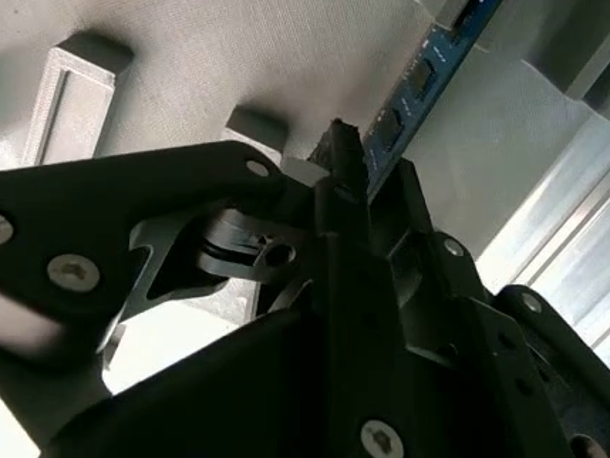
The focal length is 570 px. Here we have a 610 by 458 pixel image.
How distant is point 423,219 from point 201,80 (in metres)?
0.072

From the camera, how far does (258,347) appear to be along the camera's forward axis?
0.264ft

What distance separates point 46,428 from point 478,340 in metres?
0.065

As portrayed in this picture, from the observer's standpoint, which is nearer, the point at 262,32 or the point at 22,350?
the point at 22,350

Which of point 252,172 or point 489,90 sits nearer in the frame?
point 252,172

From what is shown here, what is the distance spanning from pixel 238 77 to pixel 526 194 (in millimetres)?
94

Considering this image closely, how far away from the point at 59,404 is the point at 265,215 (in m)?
0.053

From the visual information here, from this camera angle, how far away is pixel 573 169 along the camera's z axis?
170mm

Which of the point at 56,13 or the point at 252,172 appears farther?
the point at 56,13

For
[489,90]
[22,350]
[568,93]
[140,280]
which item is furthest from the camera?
[489,90]

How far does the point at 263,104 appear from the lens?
0.158m

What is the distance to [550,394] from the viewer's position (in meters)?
0.106

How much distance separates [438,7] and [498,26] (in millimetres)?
14

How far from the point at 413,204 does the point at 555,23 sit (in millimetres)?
61

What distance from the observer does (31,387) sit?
7.0 centimetres

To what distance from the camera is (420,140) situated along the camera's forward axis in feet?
0.532

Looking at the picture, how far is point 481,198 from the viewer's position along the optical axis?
172 millimetres

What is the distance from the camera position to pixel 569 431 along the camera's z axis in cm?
10.6

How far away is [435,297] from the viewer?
11.2cm

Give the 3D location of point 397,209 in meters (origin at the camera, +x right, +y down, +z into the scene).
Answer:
(0.023, -0.005, 0.138)

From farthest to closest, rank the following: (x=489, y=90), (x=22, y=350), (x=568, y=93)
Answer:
1. (x=489, y=90)
2. (x=568, y=93)
3. (x=22, y=350)

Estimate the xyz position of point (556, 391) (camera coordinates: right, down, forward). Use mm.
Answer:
(48, 31, 106)

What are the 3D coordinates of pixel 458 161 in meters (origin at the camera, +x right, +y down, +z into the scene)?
(0.046, -0.020, 0.165)
